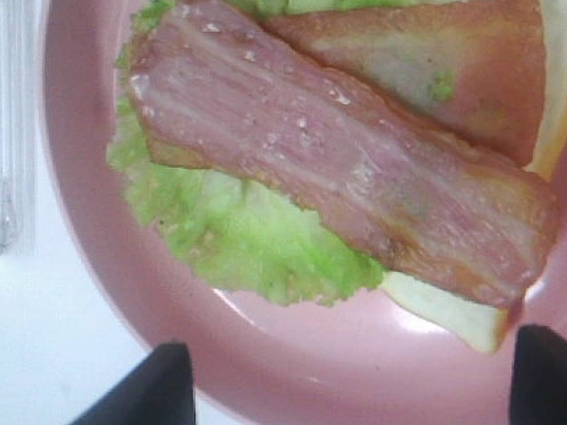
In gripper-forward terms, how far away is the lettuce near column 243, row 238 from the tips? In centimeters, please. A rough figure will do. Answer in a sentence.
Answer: Along the gripper's pointing direction, the lettuce near column 243, row 238 lies ahead of the fingertips by 10cm.
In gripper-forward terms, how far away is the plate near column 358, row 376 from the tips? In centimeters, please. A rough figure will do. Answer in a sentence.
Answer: Along the gripper's pointing direction, the plate near column 358, row 376 lies ahead of the fingertips by 9cm.
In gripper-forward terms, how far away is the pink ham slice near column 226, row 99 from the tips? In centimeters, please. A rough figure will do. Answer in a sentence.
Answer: Along the gripper's pointing direction, the pink ham slice near column 226, row 99 lies ahead of the fingertips by 10cm.
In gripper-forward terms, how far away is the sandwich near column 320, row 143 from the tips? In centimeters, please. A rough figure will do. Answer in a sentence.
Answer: Along the gripper's pointing direction, the sandwich near column 320, row 143 lies ahead of the fingertips by 8cm.
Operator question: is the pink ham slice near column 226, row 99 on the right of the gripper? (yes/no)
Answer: no
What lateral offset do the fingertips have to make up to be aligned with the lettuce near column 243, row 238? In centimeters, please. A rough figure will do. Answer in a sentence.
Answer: For the fingers to line up with the lettuce near column 243, row 238, the hand should shift 3cm to the left.
